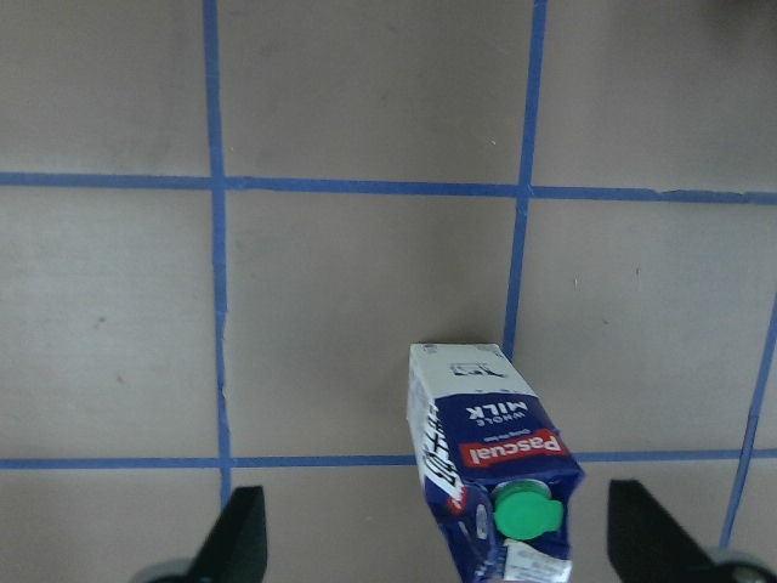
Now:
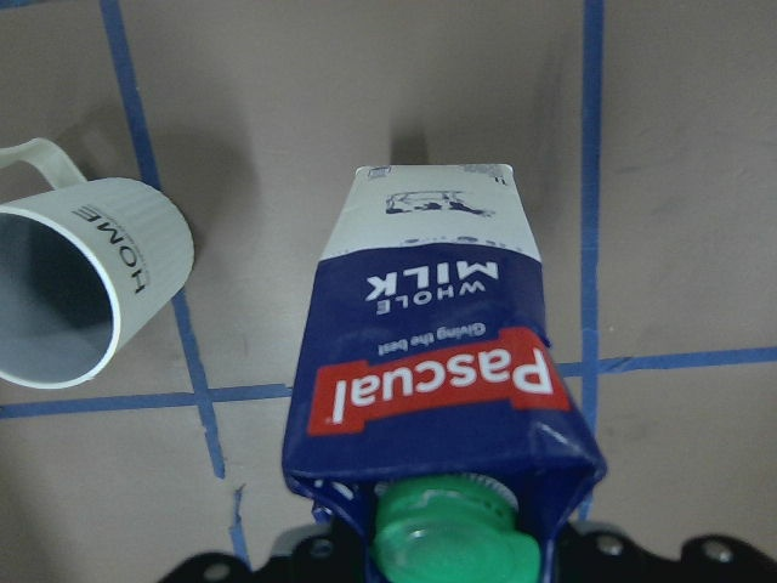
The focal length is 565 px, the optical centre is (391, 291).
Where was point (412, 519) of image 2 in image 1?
moved
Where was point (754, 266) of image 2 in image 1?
[340, 108]
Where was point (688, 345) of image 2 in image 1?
[296, 171]
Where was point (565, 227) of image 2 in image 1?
[191, 54]
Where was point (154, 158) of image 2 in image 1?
out of view
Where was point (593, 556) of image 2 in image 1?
on the gripper
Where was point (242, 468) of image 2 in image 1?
out of view
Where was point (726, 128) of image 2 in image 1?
out of view
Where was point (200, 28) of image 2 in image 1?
out of view
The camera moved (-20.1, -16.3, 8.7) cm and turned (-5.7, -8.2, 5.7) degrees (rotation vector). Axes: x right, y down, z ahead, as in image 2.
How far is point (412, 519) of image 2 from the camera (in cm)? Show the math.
Same point in image 1: it moved, so can't triangulate
Depth ~ 11.8 cm
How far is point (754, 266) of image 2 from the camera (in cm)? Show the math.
Same point in image 1: (340, 108)
Lens distortion: small
With the camera's turn undone = (340, 108) rotated by (5.7, 8.2, -5.7) degrees = (399, 47)
Disparity in x = 399 - 754 = -355 px
Pixels from centre = 399 - 391 = 8 px
Depth = (focal length * move right - pixels from centre * move ahead) / disparity = (565 * (-20.1) - 8 * 8.7) / (-355) = (-11356.5 - 69.6) / (-355) = -11426.1 / (-355) = 32.2 cm
